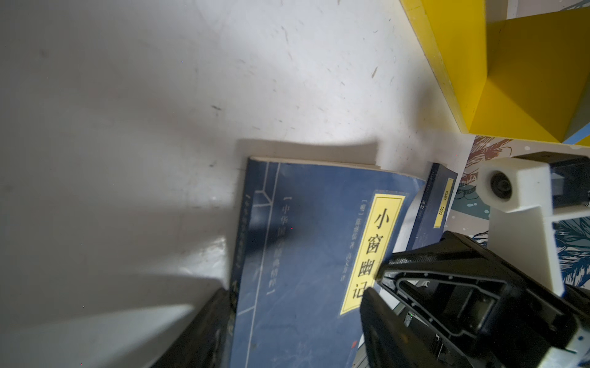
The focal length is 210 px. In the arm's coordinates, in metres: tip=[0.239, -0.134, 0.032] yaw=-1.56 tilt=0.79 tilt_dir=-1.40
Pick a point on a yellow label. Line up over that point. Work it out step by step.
Yellow label: at (386, 206)
Spot straight below the gripper: (276, 284)
Error right in the image ≈ 0.084 m
Error up in the image ≈ 0.016 m
Image right, in the arm's axes = (cos(yaw), sin(yaw)) = (cos(-1.56), sin(-1.56)) = (0.011, -1.000)
Image up, in the arm's axes = (-sin(yaw), cos(yaw)) = (1.000, 0.011)
Move = error right × image right + error up × image up = 0.084 × (0.011, -1.000) + 0.016 × (1.000, 0.011) = (0.017, -0.084) m
New position = tip + move = (0.239, -0.134) + (0.017, -0.084) = (0.256, -0.218) m
Length of the move = √(0.017² + (-0.084)²) = 0.086 m
Lined up before moving (within 0.02 m)? 0.086 ≥ 0.02, so no
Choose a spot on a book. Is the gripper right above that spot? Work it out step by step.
Book: at (322, 213)
Spot straight below the gripper: (276, 284)
Error right in the image ≈ 0.028 m
Error up in the image ≈ 0.029 m
Image right, in the arm's axes = (cos(yaw), sin(yaw)) = (cos(-1.56), sin(-1.56)) = (0.011, -1.000)
Image up, in the arm's axes = (-sin(yaw), cos(yaw)) = (1.000, 0.011)
Move = error right × image right + error up × image up = 0.028 × (0.011, -1.000) + 0.029 × (1.000, 0.011) = (0.029, -0.028) m
New position = tip + move = (0.239, -0.134) + (0.029, -0.028) = (0.268, -0.162) m
Length of the move = √(0.029² + (-0.028)²) = 0.040 m
Lined up (within 0.02 m)? 0.040 ≥ 0.02, so no
